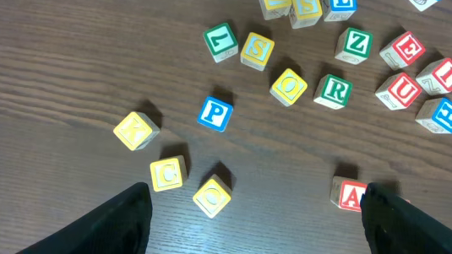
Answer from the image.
> Which way, left or right, should the view swing so the shot moves off the pale block at (441, 76) and onto the yellow block at (169, 170)?
Left.
> Which of the gripper's sides, right or left, faces away from the yellow block at (169, 170) from the wrist camera's view?
Right.
